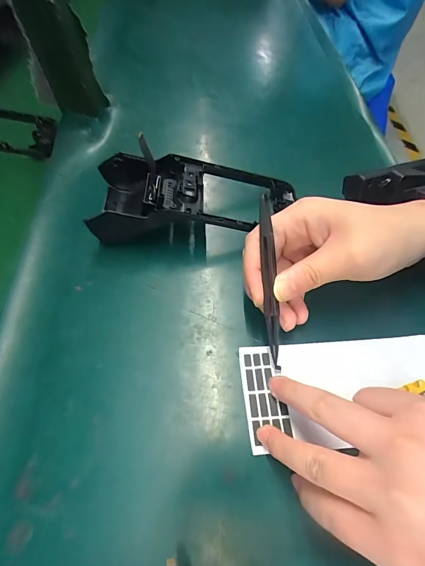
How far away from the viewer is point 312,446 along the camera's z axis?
0.184 metres

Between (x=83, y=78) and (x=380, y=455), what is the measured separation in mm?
422

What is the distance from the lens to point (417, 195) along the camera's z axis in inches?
9.81

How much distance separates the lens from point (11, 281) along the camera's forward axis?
0.937 feet

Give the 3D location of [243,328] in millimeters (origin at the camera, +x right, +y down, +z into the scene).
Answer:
(23, 34, 260)

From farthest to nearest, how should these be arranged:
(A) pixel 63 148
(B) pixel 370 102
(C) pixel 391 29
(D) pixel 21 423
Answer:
1. (B) pixel 370 102
2. (C) pixel 391 29
3. (A) pixel 63 148
4. (D) pixel 21 423

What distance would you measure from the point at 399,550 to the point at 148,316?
0.194 metres

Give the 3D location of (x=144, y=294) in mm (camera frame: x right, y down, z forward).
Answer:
(-54, 10, 276)

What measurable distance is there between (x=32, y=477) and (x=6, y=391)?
0.059 meters

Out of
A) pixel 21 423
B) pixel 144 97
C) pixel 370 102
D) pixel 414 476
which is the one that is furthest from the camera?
pixel 370 102

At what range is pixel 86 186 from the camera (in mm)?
343

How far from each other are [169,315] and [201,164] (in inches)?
5.77

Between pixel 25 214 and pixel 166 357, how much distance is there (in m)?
0.211

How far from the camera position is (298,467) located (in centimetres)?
18.2

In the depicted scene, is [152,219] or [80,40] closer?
[152,219]

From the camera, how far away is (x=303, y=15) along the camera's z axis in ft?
1.897

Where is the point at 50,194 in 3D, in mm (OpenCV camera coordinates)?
(-160, -87, 339)

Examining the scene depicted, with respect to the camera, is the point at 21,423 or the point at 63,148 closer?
the point at 21,423

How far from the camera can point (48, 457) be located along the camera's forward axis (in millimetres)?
208

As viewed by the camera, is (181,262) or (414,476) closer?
(414,476)

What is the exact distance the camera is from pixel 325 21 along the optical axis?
74.2cm

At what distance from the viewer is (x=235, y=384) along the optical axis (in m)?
0.236

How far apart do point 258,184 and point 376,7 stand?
0.753 metres
